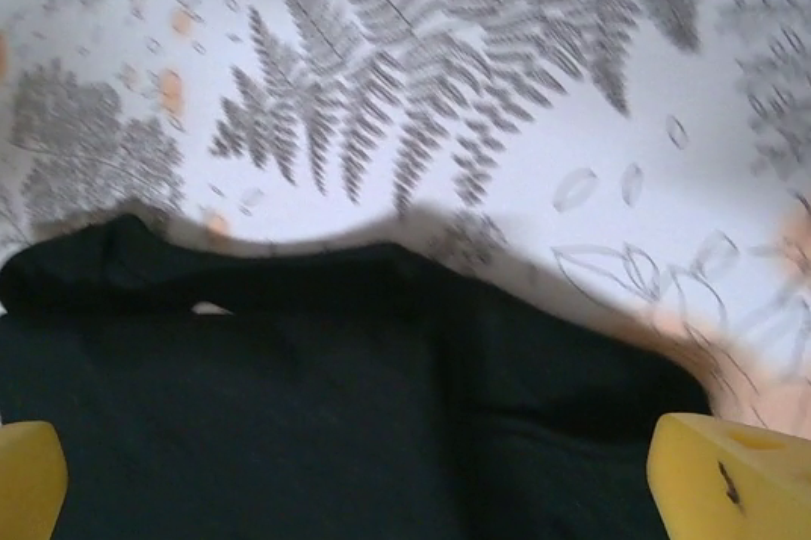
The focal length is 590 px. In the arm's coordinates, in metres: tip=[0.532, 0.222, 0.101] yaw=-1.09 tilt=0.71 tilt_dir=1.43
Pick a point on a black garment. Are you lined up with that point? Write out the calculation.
Black garment: at (386, 422)
Where the gripper would land if lowered vertically: (513, 345)
Offset right in the picture ≈ -0.033 m
Offset up in the picture ≈ -0.024 m
Picture right, in the arm's axes = (cos(yaw), sin(yaw)) = (cos(-1.09), sin(-1.09)) = (0.462, -0.887)
Picture up, in the arm's axes = (-sin(yaw), cos(yaw)) = (0.887, 0.462)
Move = offset right * picture right + offset up * picture up = -0.033 * (0.462, -0.887) + (-0.024) * (0.887, 0.462) = (-0.037, 0.018) m
Goal = tip + move = (0.532, 0.222) + (-0.037, 0.018) = (0.495, 0.240) m
Length of the move = sqrt((-0.037)^2 + 0.018^2) = 0.041 m
Lined up (within 0.02 m)? 0.041 >= 0.02, so no
